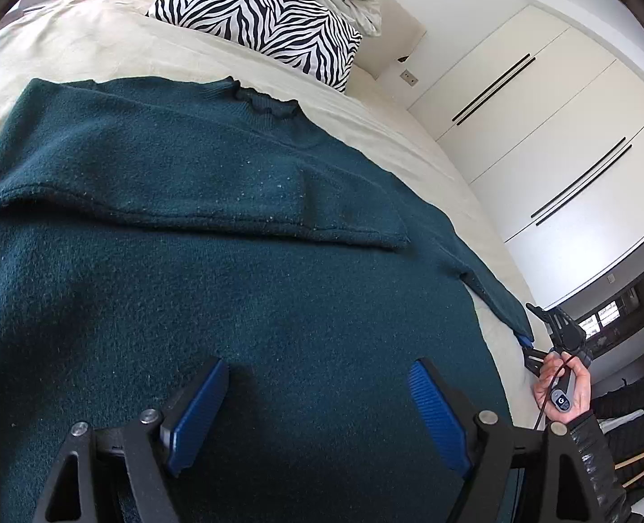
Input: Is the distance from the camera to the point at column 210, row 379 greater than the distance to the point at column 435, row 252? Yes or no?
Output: No
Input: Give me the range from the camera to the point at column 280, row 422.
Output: 112 millimeters
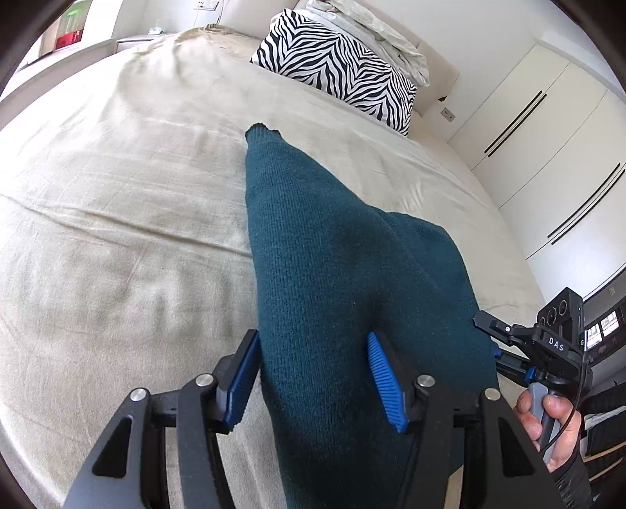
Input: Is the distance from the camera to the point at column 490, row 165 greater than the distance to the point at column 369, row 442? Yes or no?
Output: Yes
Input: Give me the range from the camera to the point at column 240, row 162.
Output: 220 millimeters
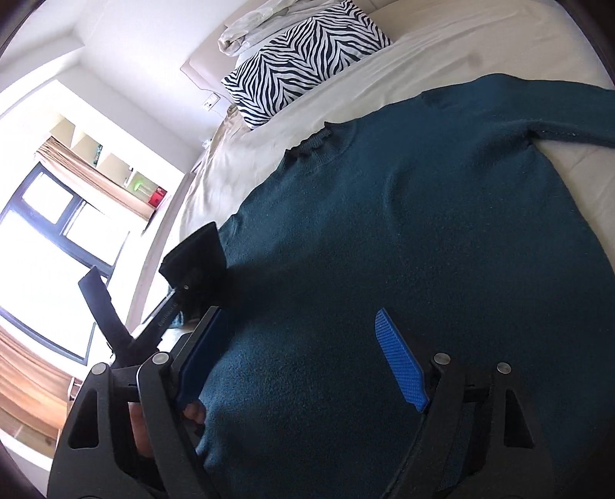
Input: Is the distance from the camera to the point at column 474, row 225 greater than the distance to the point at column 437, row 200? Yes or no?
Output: No
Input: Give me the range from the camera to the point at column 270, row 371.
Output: 219 millimeters
